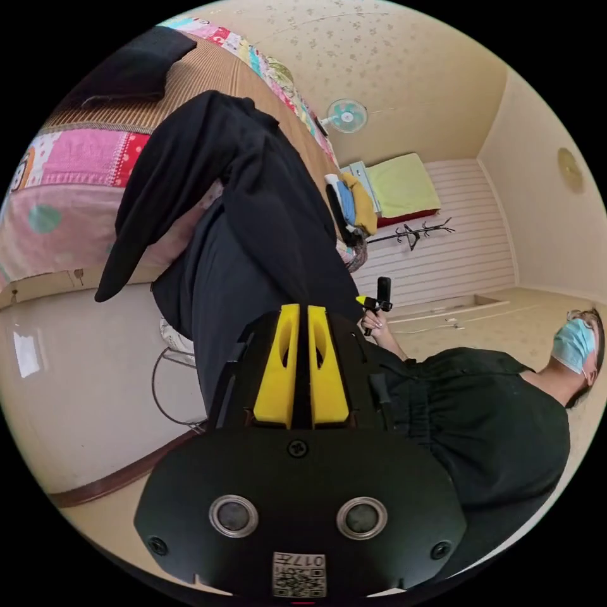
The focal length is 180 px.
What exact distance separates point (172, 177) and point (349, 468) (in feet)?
1.271

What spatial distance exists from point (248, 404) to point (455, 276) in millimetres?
3376

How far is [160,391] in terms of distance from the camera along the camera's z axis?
0.675 metres

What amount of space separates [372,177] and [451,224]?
1.484m

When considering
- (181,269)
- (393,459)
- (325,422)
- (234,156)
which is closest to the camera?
(393,459)

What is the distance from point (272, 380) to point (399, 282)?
3.148 m

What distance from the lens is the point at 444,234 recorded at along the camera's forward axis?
7.366 feet

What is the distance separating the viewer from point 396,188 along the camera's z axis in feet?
7.106

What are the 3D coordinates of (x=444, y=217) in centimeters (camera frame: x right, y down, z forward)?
(223.7, -151.8, 217.9)

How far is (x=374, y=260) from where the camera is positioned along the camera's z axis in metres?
2.839

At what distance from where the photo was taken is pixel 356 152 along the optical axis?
199.4 cm

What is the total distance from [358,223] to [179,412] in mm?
1442

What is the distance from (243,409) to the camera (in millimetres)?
63

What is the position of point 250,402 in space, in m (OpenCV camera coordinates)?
(-0.023, 0.038, 0.066)

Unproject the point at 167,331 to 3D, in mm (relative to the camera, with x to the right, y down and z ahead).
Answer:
(-644, 96, 677)

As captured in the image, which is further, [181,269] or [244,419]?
[181,269]

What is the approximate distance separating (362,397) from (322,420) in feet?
0.063

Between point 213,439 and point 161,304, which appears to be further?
point 161,304

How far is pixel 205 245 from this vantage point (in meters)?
0.275

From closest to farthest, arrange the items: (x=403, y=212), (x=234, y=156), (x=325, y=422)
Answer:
(x=325, y=422) < (x=234, y=156) < (x=403, y=212)

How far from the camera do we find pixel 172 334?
2.178 ft

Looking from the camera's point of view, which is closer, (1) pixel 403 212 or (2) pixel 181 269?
(2) pixel 181 269

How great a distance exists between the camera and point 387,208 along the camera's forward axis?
2.292 metres
